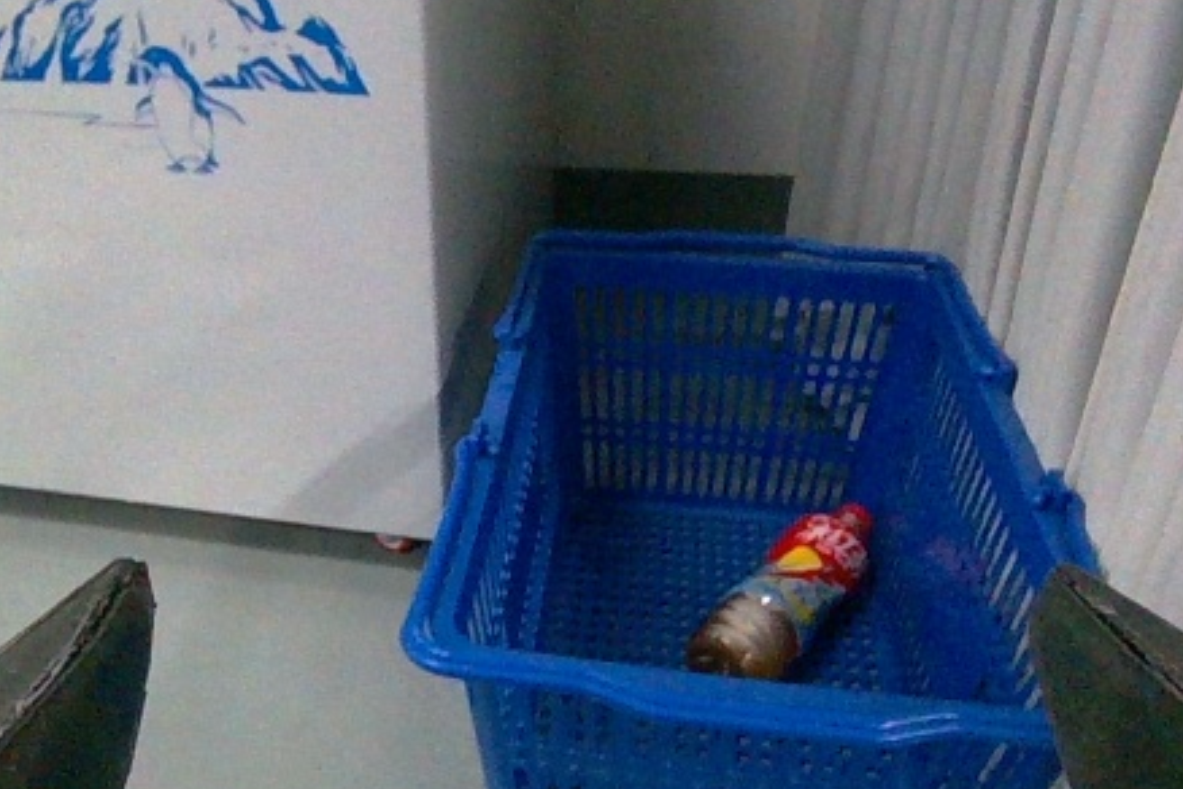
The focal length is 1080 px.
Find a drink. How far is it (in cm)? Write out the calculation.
Location: (784, 590)
Endpoints: (756, 571), (822, 623)
Apparent size = sqrt((822 - 756)**2 + (623 - 571)**2) = 84 px
Physical size ~ 5.6 cm
Distance from the camera = focal length * physical size / apparent size = 1080 * 5.6 / 84 = 72.0 cm
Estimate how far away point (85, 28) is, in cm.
63.3
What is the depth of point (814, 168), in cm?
110.8
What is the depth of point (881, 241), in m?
0.94
